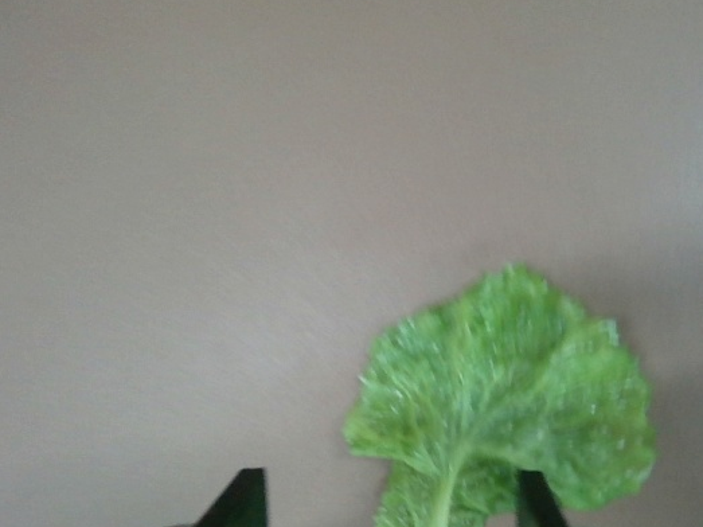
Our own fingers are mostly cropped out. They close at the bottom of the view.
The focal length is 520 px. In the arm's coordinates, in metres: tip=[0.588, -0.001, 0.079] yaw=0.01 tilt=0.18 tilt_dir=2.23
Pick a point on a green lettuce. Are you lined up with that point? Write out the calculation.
Green lettuce: pixel (498, 382)
Spot straight below the gripper: (418, 457)
Error right in the picture ≈ 0.036 m
Error up in the picture ≈ 0.033 m
Picture right, in the arm's axes = (cos(yaw), sin(yaw)) = (cos(0.01), sin(0.01)) = (1.000, 0.010)
Picture up, in the arm's axes = (-sin(yaw), cos(yaw)) = (-0.010, 1.000)
Move = error right · picture right + error up · picture up = 0.036 · (1.000, 0.010) + 0.033 · (-0.010, 1.000) = (0.036, 0.033) m
New position = tip + move = (0.588, -0.001) + (0.036, 0.033) = (0.624, 0.032) m
Length of the move = √(0.036² + 0.033²) = 0.049 m
Lined up (within 0.02 m)? 0.049 ≥ 0.02, so no
